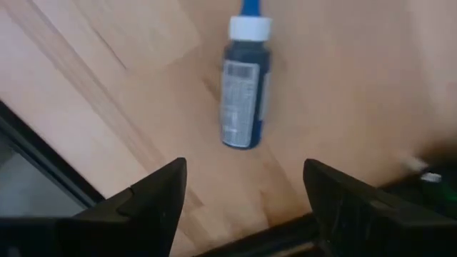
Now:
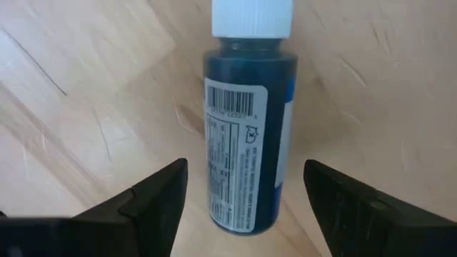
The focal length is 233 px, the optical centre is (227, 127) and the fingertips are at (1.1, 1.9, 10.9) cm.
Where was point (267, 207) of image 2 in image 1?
[255, 132]
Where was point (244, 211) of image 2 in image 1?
[243, 134]
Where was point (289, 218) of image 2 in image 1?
[267, 152]
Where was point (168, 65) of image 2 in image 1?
[197, 53]
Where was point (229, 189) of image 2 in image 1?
[236, 120]
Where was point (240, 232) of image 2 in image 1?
[242, 148]
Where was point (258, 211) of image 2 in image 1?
[251, 135]
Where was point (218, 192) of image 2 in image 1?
[228, 123]
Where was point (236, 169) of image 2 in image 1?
[240, 108]
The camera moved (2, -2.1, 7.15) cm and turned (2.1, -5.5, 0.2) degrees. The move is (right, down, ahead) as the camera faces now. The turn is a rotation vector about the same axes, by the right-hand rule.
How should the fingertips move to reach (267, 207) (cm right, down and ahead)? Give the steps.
In image 1: (255, 132)
Lens distortion: small
With the camera's turn undone = (255, 132) rotated by (-2.1, 5.5, -0.2) degrees = (278, 141)
Disparity in y = 141 − 207 = -66 px
Pixels from centre = 141 − 127 = 14 px
Depth = (focal length × move down − pixels from centre × move ahead) ÷ disparity = (233 × (-2.1) − 14 × 7.15) ÷ (-66) = (-489.3 − 100.1) ÷ (-66) = -589.4 ÷ (-66) = 8.9 cm
Right of the camera = (x − centre x) × depth ÷ focal length = (267 − 227) × 8.9 ÷ 233 = 1.5 cm
Down from the camera = (y − centre y) × depth ÷ focal length = (207 − 127) × 8.9 ÷ 233 = 3.1 cm
Offset = (right, down, depth) − fingertips = (1.5, 3.1, 8.9) − (1.1, 1.9, 10.9) = (0.4, 1.2, -2.0) cm
Is that point where the fingertips would close? yes
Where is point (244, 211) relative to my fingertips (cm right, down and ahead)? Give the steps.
In image 1: (243, 134)
Lens distortion: small
With the camera's turn undone = (243, 134) rotated by (-2.1, 5.5, -0.2) degrees = (266, 143)
Disparity in y = 143 − 211 = -68 px
Pixels from centre = 143 − 127 = 16 px
Depth = (focal length × move down − pixels from centre × move ahead) ÷ disparity = (233 × (-2.1) − 16 × 7.15) ÷ (-68) = (-489.3 − 114.4) ÷ (-68) = -603.7 ÷ (-68) = 8.9 cm
Right of the camera = (x − centre x) × depth ÷ focal length = (244 − 227) × 8.9 ÷ 233 = 0.6 cm
Down from the camera = (y − centre y) × depth ÷ focal length = (211 − 127) × 8.9 ÷ 233 = 3.2 cm
Offset = (right, down, depth) − fingertips = (0.6, 3.2, 8.9) − (1.1, 1.9, 10.9) = (-0.5, 1.3, -2.0) cm
Is that point where the fingertips would close? yes
